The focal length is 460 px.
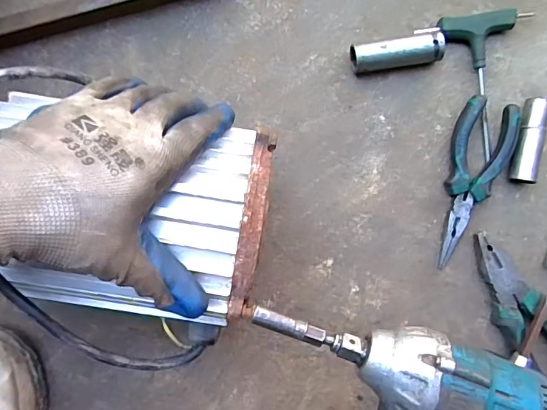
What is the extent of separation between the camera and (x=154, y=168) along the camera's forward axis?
0.823 ft

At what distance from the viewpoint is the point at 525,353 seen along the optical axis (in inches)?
16.86

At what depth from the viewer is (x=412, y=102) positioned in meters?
0.427

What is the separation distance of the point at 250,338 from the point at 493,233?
255 mm

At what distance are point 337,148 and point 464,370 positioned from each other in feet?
0.727

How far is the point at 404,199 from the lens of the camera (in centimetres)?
43.7

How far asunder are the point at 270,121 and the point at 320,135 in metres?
0.048

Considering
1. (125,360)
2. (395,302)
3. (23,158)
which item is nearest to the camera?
(23,158)

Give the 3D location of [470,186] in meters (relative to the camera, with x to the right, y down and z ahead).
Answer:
(0.182, -0.017, 0.425)

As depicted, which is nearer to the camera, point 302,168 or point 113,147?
point 113,147

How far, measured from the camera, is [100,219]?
9.29 inches

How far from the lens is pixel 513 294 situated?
1.434ft

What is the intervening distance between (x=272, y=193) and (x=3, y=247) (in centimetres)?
25.0

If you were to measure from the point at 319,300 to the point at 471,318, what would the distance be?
15.1 centimetres

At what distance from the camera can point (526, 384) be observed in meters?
0.300

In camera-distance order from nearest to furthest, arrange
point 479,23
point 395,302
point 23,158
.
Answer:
1. point 23,158
2. point 479,23
3. point 395,302

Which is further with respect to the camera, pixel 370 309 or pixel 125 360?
pixel 370 309

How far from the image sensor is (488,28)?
40.2 centimetres

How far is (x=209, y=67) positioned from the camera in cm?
41.6

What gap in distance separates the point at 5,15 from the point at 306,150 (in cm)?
29.1

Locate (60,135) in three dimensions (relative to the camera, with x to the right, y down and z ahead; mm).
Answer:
(-112, -36, 241)

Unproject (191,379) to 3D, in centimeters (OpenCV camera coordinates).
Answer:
(-7.9, 16.9, 44.2)

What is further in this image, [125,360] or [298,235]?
[298,235]
